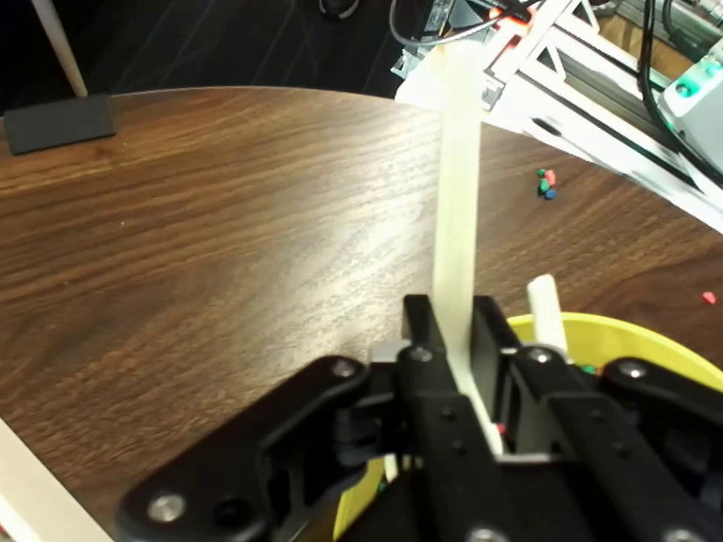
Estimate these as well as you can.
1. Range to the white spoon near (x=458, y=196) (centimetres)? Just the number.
15.4
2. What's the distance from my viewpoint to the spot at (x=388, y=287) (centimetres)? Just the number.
27.0
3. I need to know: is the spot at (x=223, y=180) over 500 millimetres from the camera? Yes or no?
No
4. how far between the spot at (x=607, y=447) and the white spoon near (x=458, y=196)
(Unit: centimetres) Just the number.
8.2
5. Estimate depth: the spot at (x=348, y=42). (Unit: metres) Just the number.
1.630
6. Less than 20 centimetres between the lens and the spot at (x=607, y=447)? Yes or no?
Yes
